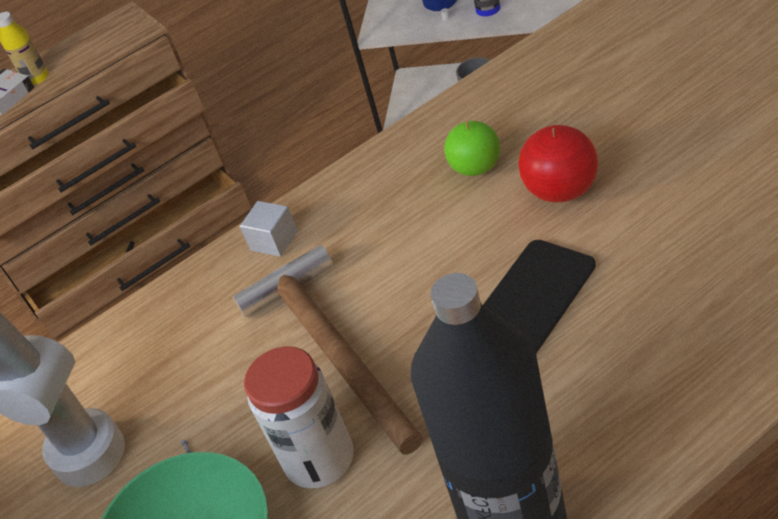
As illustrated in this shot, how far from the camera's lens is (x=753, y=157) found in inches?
44.49

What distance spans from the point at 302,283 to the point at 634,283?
34.9cm

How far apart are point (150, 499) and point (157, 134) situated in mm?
1276

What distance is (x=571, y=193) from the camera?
110.9 cm

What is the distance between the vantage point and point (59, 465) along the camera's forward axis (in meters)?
1.003

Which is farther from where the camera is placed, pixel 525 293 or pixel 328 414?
pixel 525 293

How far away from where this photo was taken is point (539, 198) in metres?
1.135

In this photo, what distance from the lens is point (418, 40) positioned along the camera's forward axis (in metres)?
2.202

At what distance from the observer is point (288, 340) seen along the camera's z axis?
109.6 centimetres

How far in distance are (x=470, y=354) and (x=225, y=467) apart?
0.362m

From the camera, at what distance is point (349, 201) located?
1.222 meters

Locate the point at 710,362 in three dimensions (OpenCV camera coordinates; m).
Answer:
(0.294, 0.094, 0.966)

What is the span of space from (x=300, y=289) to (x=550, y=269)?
10.26 inches

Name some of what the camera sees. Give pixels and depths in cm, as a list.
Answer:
- hammer (330, 340): 104.9 cm
- block (268, 228): 115.8 cm

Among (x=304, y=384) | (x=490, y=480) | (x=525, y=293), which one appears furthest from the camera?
(x=525, y=293)

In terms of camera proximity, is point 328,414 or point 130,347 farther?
point 130,347

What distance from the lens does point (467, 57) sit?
2553 mm

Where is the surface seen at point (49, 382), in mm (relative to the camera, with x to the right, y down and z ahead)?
(-301, 109, 937)
